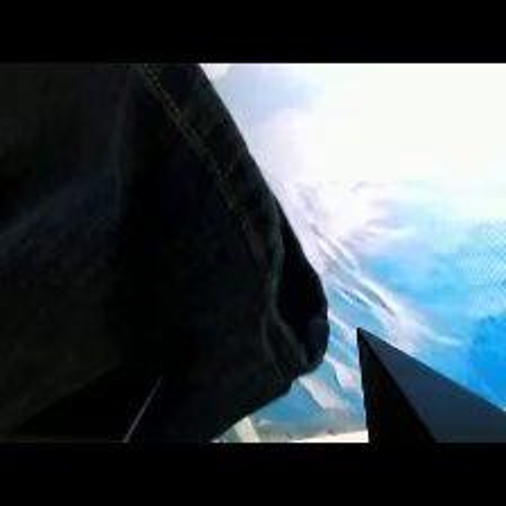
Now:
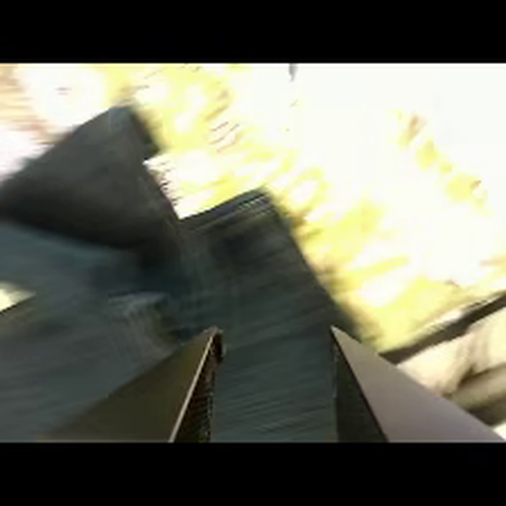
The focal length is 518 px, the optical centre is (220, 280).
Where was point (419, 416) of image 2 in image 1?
on the gripper
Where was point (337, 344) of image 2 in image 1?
on the gripper
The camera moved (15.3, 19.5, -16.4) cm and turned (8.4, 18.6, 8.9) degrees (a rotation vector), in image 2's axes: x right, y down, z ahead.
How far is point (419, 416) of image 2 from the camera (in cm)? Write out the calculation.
Same point in image 1: it moves with the camera, so can't triangulate
Depth by eye ≈ 10.6 cm
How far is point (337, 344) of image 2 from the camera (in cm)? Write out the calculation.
Same point in image 1: it moves with the camera, so can't triangulate
Depth by eye ≈ 15.2 cm
